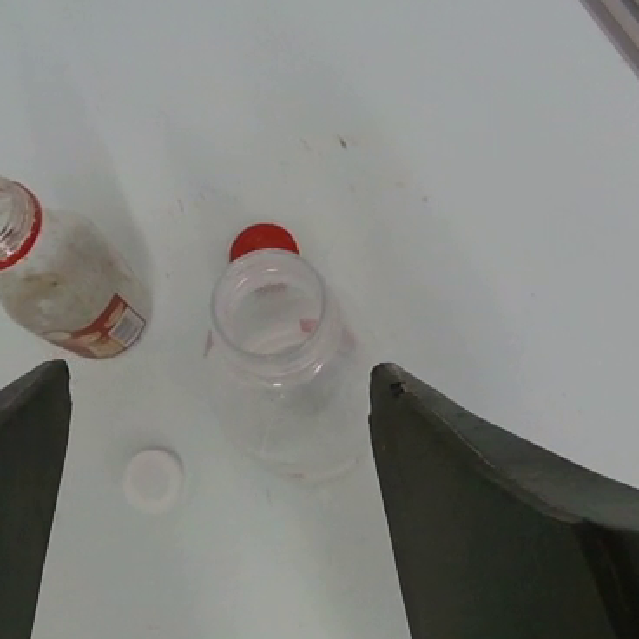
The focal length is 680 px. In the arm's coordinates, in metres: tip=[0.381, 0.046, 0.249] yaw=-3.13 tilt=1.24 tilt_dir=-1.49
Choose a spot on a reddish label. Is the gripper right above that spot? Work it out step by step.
Reddish label: pixel (115, 329)
Where the gripper would land: (307, 477)
Gap right in the picture: about -0.095 m
Gap up in the picture: about 0.074 m
Picture right, in the arm's axes = (cos(yaw), sin(yaw)) = (cos(-3.13), sin(-3.13)) = (-1.000, -0.012)
Picture up, in the arm's axes = (-sin(yaw), cos(yaw)) = (0.012, -1.000)
Move = gap right * picture right + gap up * picture up = -0.095 * (-1.000, -0.012) + 0.074 * (0.012, -1.000) = (0.096, -0.073) m
New position = tip + move = (0.381, 0.046) + (0.096, -0.073) = (0.477, -0.027) m
Length of the move = sqrt(0.096^2 + (-0.073)^2) = 0.121 m
Lined up (within 0.02 m)? 0.121 >= 0.02, so no
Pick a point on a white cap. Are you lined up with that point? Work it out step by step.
White cap: pixel (153, 480)
Where the gripper would land: (307, 477)
Gap right in the picture: about -0.084 m
Gap up in the picture: about 0.000 m
Picture right, in the arm's axes = (cos(yaw), sin(yaw)) = (cos(-3.13), sin(-3.13)) = (-1.000, -0.012)
Picture up, in the arm's axes = (-sin(yaw), cos(yaw)) = (0.012, -1.000)
Move = gap right * picture right + gap up * picture up = -0.084 * (-1.000, -0.012) + 0.000 * (0.012, -1.000) = (0.084, 0.001) m
New position = tip + move = (0.381, 0.046) + (0.084, 0.001) = (0.465, 0.047) m
Length of the move = sqrt(0.084^2 + 0.001^2) = 0.084 m
Lined up (within 0.02 m)? 0.084 >= 0.02, so no
